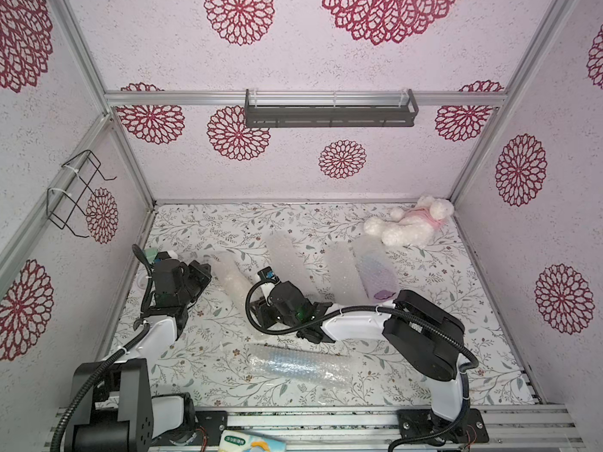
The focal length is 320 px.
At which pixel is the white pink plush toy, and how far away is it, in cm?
(409, 228), 101.0 cm
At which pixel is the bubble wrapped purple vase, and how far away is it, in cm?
(377, 272), 93.0 cm
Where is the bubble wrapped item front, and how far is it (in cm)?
(335, 369), 80.3 cm
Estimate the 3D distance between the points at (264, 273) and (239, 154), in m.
0.507
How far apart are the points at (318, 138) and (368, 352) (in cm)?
68.8
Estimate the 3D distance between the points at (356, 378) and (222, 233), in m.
0.636
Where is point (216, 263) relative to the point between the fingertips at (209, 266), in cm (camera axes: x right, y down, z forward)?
0.0, -0.1, 9.4
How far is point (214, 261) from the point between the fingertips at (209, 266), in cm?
10.0
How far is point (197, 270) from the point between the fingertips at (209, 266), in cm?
11.2
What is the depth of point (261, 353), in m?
0.805
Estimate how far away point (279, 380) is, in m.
0.827
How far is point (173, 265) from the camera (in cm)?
69.9
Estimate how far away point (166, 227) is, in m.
1.167
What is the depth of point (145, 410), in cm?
44.5
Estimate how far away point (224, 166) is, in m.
1.158
